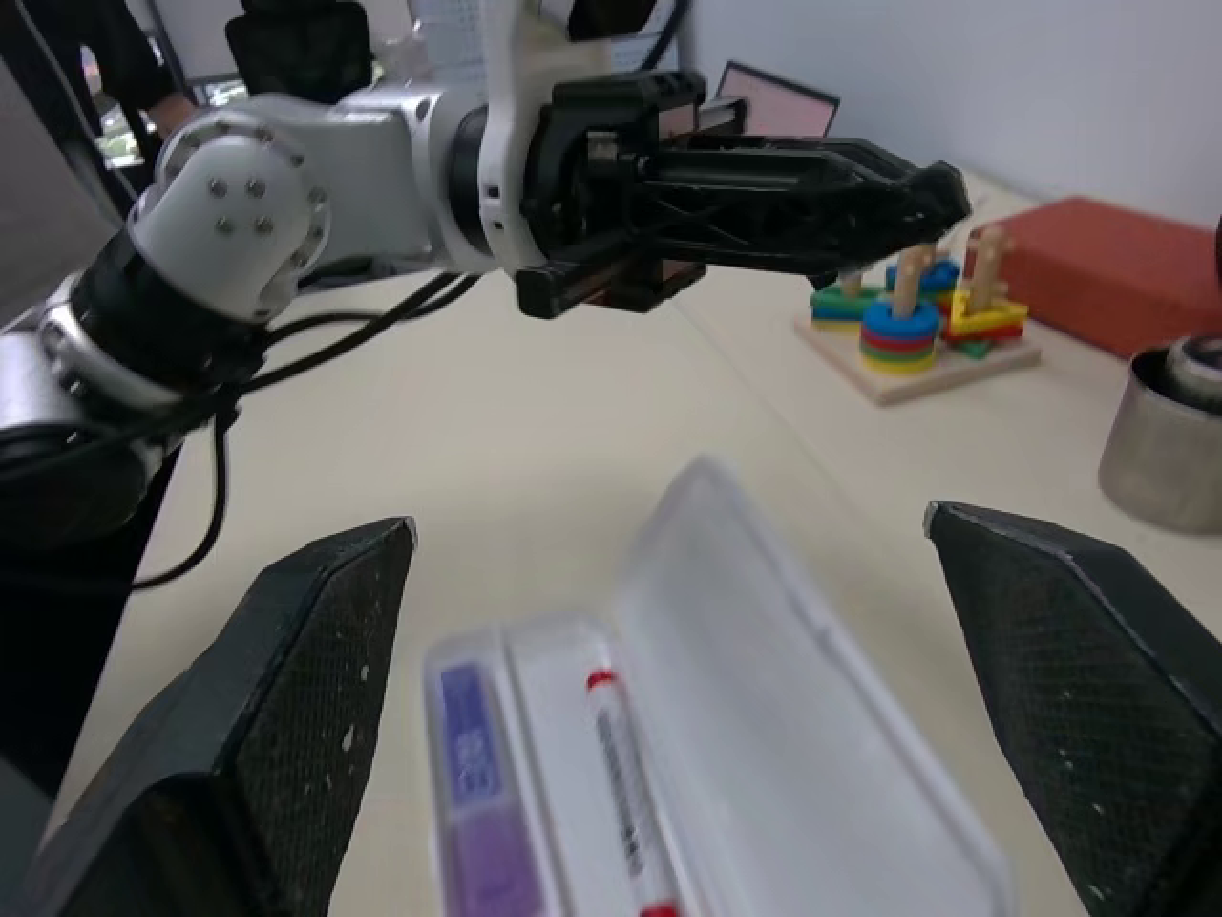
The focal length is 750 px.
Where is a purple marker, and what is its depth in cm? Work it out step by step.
Location: (493, 877)
Endpoints: (444, 801), (516, 787)
Size in pixels = √((516 - 444)² + (801 - 787)²) = 73 px
Physical size ≈ 2.8 cm
Depth = focal length · physical size / size in pixels = 750 · 2.8 / 73 = 28.8 cm
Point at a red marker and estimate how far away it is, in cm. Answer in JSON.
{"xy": [646, 858], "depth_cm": 27.1}
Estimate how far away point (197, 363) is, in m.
0.261
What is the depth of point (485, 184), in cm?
22.2
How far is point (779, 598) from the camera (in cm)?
26.0
